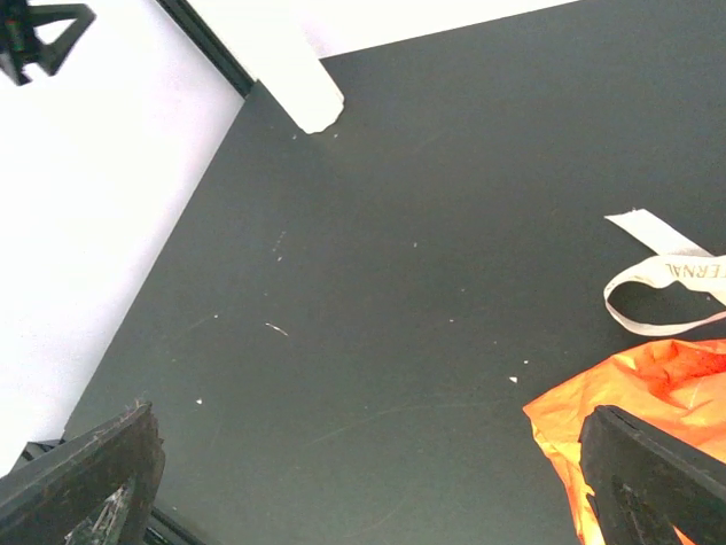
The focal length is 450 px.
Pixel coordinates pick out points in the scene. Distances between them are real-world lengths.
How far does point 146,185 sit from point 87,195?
99 millimetres

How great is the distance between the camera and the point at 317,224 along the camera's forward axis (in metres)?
0.58

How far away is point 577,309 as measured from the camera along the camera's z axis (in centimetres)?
37.4

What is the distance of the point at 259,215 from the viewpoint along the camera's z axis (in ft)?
2.13

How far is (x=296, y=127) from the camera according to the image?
71.1 cm

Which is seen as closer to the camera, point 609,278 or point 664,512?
point 664,512

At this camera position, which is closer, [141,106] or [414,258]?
[414,258]

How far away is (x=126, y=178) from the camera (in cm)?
74.0

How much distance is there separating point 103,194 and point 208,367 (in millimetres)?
369

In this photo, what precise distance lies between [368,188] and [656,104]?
310 millimetres

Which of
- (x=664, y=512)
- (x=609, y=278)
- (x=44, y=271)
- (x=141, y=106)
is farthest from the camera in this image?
(x=141, y=106)

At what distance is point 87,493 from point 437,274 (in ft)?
1.33

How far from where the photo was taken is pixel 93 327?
721mm

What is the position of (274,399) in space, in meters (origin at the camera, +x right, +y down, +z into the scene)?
(-0.095, 0.137, 0.481)

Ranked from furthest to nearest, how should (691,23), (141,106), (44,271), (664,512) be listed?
(141,106), (44,271), (691,23), (664,512)

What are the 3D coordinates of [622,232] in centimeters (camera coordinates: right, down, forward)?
(22.3, -3.5, 38.6)

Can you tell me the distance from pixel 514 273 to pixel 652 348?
5.73 inches

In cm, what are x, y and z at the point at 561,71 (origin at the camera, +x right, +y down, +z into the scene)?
(22.3, -22.5, 50.3)

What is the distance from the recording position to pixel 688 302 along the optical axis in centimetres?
33.6

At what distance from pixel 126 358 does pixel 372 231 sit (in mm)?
412

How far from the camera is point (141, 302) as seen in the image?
693 mm

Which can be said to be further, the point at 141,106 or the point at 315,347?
the point at 141,106

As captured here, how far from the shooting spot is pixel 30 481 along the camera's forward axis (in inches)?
2.43
